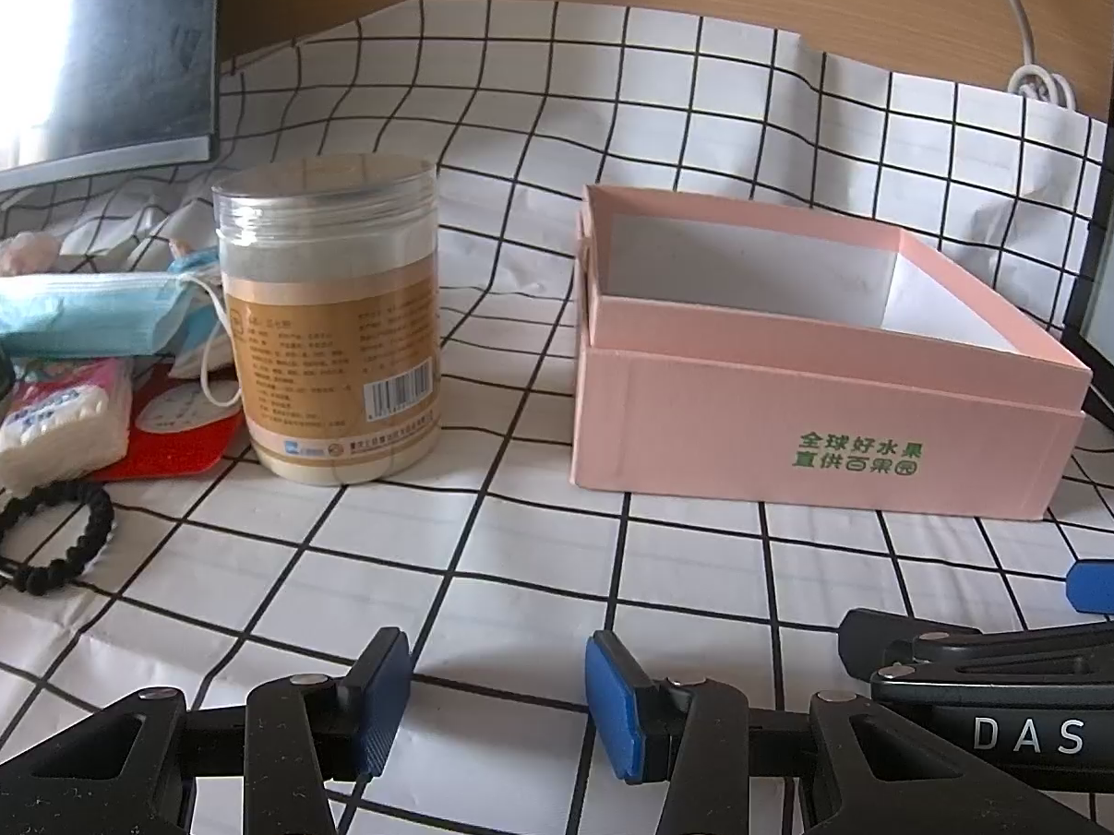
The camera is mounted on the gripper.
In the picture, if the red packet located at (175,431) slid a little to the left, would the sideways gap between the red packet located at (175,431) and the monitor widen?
no
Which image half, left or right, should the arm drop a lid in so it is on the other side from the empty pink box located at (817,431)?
left
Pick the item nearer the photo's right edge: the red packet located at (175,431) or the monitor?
the red packet
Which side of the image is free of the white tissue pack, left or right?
right
